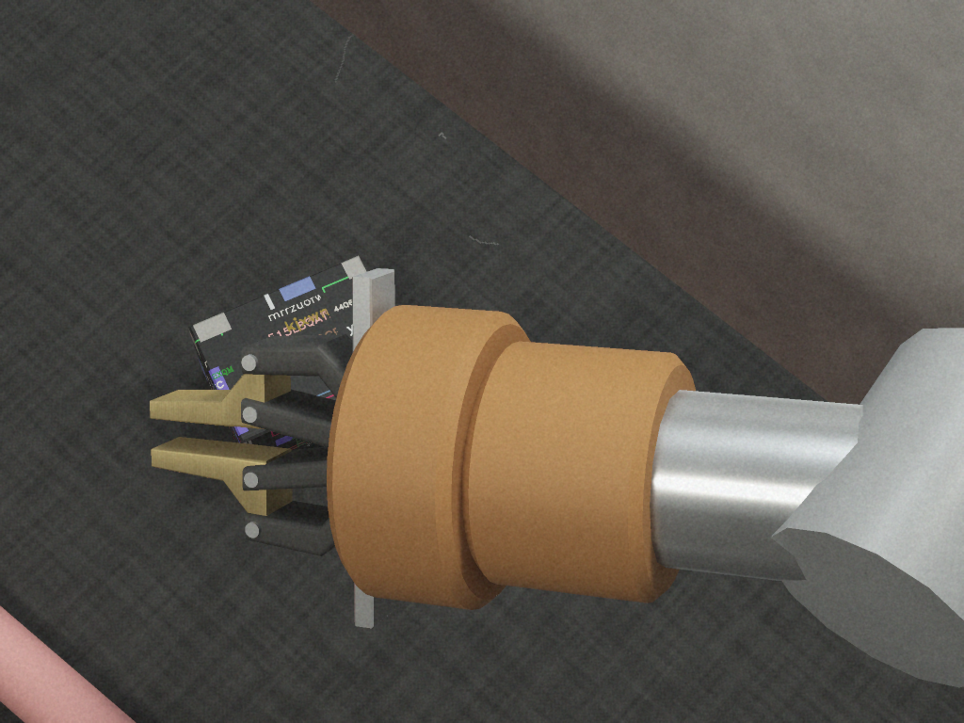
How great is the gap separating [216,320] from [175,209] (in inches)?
3.42

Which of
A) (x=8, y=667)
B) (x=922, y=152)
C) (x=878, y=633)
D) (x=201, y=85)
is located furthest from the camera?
(x=922, y=152)

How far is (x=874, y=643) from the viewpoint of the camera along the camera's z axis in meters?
0.452

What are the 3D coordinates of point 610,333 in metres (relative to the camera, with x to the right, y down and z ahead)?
(0.052, -0.011, 0.707)

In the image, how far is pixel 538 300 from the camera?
713 mm

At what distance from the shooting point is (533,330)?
2.320 feet

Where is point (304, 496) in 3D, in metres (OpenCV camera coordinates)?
(-0.068, 0.052, 0.676)

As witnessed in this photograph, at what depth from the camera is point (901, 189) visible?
1.019 m

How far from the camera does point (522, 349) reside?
1.549 ft

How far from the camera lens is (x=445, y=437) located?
450mm

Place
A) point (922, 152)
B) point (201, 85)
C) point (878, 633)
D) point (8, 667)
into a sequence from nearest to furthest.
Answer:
point (878, 633)
point (8, 667)
point (201, 85)
point (922, 152)

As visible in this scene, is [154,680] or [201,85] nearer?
[154,680]

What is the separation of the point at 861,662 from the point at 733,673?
0.048m

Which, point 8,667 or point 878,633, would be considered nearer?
point 878,633

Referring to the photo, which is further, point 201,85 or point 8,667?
point 201,85

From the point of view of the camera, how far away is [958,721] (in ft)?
2.101

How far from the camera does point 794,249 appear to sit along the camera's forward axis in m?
1.154

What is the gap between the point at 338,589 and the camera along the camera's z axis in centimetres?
66.0

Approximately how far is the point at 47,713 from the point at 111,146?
250mm

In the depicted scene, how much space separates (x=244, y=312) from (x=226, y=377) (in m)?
0.028

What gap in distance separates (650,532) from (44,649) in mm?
275

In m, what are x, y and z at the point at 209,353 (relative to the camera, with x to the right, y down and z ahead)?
(-0.102, -0.003, 0.657)

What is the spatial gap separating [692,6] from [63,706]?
0.602 m
